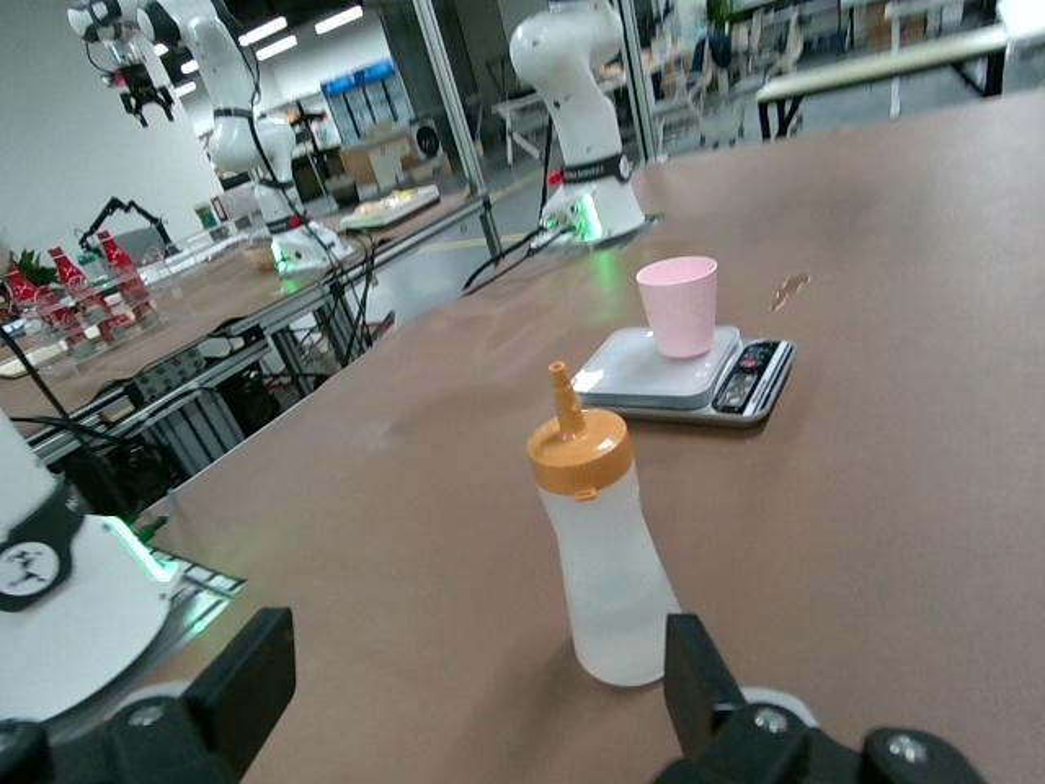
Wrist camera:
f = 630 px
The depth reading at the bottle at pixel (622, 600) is 347 mm.
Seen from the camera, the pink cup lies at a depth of 578 mm.
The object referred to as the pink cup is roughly 100 mm long.
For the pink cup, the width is 66 mm.
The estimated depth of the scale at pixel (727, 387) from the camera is 590 mm.
